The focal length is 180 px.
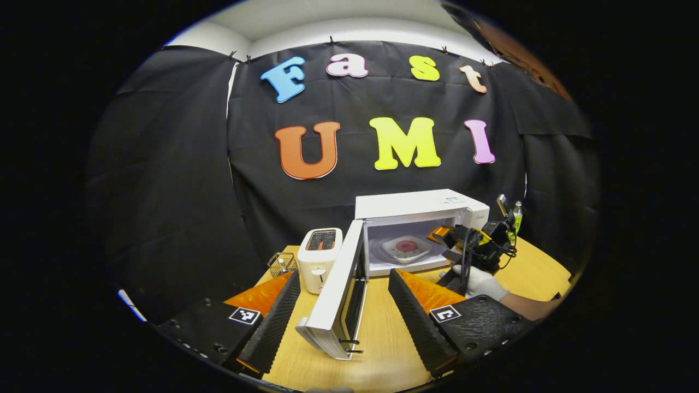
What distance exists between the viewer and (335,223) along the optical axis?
77.4 cm

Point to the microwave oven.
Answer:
(420, 221)

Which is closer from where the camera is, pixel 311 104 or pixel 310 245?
pixel 310 245

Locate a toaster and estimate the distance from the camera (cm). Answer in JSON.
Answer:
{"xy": [321, 258], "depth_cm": 38.8}

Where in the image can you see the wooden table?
(381, 338)

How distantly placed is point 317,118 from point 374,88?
329mm

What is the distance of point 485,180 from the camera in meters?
0.722

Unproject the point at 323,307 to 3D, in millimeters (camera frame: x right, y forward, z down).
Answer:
(-25, 146, 125)

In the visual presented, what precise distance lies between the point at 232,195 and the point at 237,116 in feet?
1.480

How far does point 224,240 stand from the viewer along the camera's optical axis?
0.634m

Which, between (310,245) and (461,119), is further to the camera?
(461,119)

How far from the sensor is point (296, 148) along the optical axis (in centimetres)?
71.3

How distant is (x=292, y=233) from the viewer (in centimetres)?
78.5

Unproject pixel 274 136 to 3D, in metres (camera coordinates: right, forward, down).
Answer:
(-0.334, 0.696, -0.327)

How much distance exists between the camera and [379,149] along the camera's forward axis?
28.91 inches

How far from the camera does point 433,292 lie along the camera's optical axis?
9.3 cm

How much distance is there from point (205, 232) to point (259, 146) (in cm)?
50.5

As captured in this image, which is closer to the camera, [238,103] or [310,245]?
[310,245]

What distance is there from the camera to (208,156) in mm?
567

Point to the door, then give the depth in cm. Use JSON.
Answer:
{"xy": [339, 286], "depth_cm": 18.3}

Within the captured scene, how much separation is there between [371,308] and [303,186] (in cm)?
59.2
